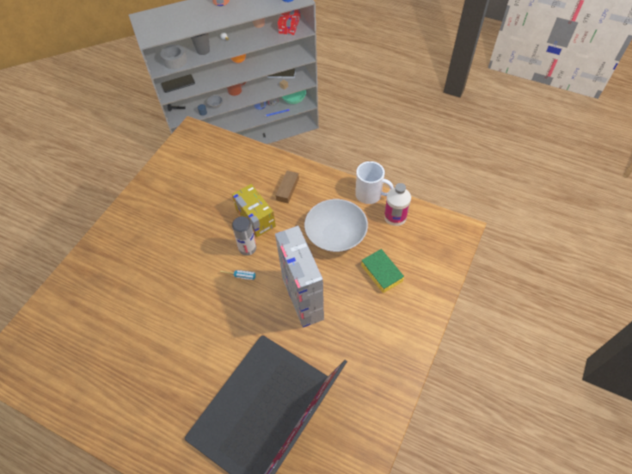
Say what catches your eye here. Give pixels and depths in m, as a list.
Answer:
- screwdriver (242, 274): 1.470 m
- mug (370, 188): 1.557 m
- bowl (336, 224): 1.576 m
- sponge (382, 270): 1.454 m

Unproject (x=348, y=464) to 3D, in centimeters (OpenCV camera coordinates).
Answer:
(7.7, 53.4, 120.9)

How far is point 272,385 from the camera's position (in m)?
1.303

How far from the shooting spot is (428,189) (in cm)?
270.6

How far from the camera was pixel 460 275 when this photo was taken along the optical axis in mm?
1475

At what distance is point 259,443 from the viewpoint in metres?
1.227

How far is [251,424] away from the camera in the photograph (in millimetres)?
1251

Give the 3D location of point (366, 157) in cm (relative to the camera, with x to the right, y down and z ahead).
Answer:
(27.8, -43.3, 283.6)

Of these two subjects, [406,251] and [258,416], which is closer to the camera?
[258,416]

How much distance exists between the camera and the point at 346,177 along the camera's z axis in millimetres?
1681

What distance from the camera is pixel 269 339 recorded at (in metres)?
1.371

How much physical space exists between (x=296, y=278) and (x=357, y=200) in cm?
49.8

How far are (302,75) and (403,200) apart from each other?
1.507 metres

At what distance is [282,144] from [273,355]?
1.765 metres

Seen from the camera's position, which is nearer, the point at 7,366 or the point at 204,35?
the point at 7,366

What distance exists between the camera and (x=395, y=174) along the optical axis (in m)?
2.768

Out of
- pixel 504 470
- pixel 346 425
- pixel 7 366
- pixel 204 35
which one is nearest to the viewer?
pixel 346 425

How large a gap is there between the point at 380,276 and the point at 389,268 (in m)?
0.036
